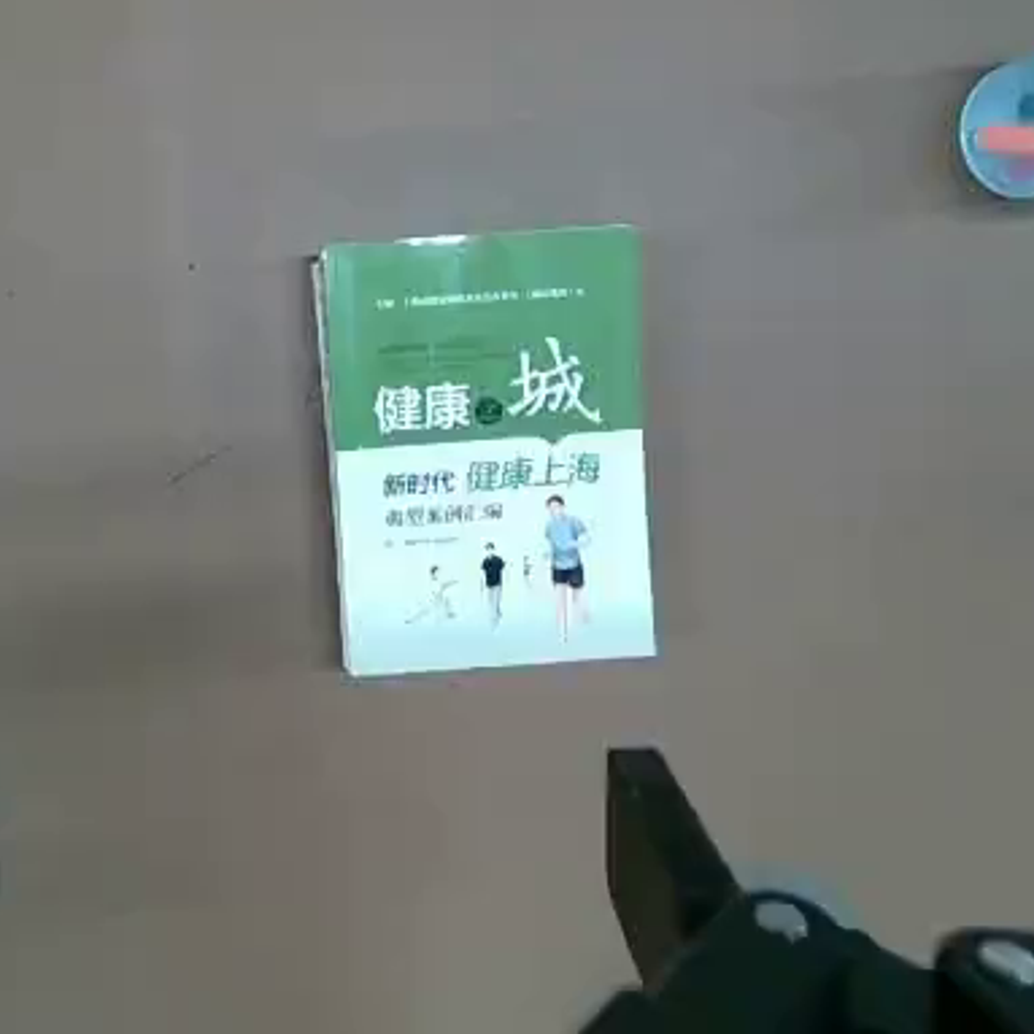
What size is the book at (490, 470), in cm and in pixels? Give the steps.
Physical size: about 23.6 cm
Edge pixels: (475, 237), (504, 665)
Size in the image = sqrt((504 - 475)^2 + (665 - 237)^2) = 429 px
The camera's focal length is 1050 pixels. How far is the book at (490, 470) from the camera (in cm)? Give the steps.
Distance = focal length * physical size / size in the image = 1050 * 23.6 / 429 = 57.8 cm
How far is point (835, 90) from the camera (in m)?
0.624
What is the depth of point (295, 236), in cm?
60.6
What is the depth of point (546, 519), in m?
0.579
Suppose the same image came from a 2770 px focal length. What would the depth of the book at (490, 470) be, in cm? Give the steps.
Distance = focal length * physical size / size in the image = 2770 * 23.6 / 429 = 152.4 cm
